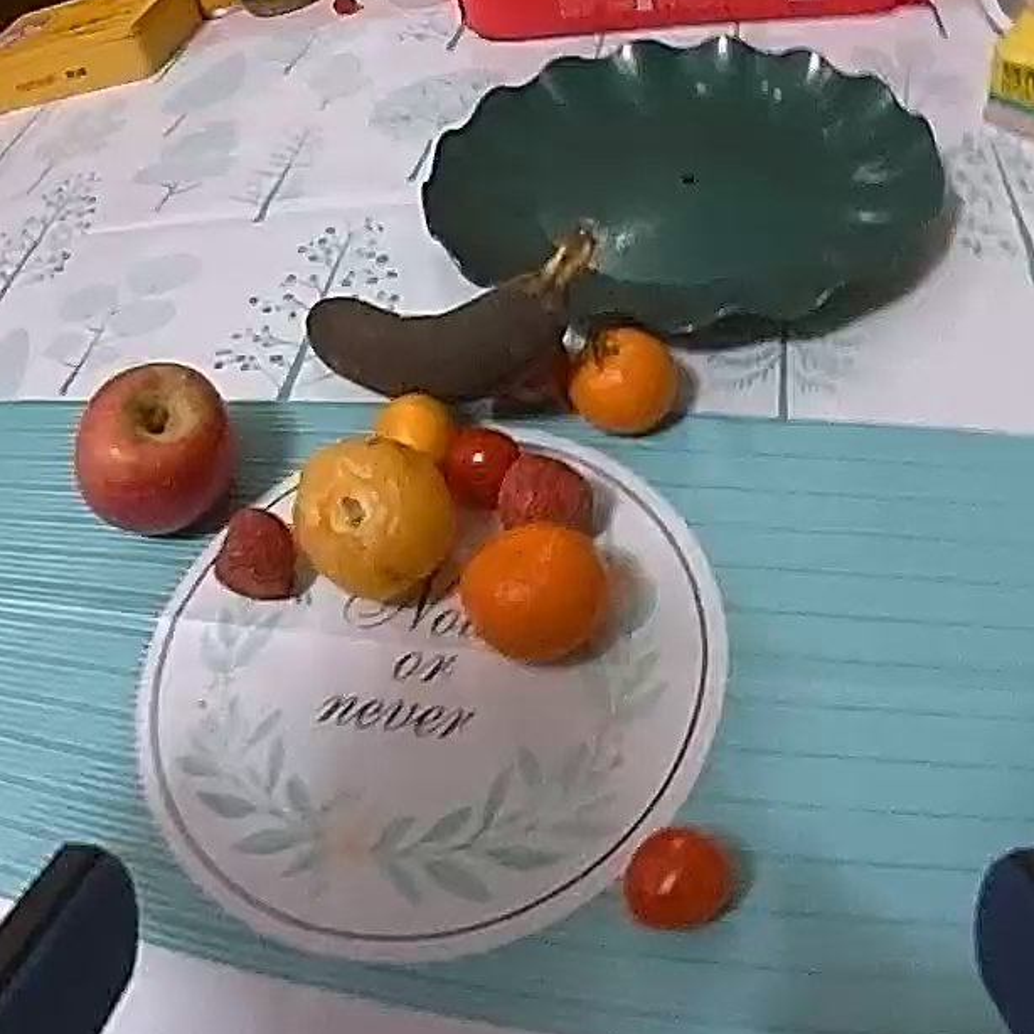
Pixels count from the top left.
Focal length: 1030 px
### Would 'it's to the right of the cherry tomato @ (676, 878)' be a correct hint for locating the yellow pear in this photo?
No

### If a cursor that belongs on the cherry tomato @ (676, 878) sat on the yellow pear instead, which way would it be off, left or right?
Left

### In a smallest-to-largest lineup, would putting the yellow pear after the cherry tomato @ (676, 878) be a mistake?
No

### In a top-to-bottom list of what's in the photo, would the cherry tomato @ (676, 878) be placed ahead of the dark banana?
No

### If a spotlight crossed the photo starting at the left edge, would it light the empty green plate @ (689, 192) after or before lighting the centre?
After

